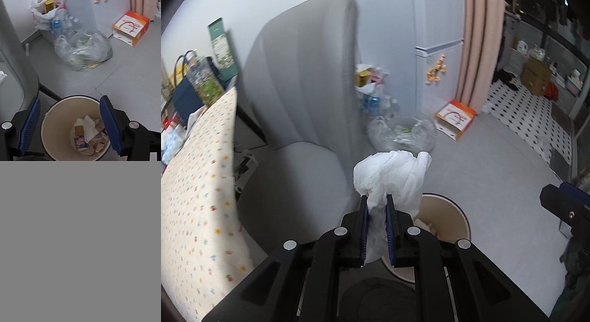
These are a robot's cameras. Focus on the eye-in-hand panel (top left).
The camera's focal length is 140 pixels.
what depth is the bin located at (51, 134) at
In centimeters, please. About 49.1 cm.
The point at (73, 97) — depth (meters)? About 0.472 m.
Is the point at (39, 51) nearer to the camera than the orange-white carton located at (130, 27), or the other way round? The orange-white carton located at (130, 27).
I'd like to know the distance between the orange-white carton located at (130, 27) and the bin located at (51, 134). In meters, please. About 0.906 m.
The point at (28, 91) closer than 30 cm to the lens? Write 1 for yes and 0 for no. 0
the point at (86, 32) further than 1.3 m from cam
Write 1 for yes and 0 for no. 0
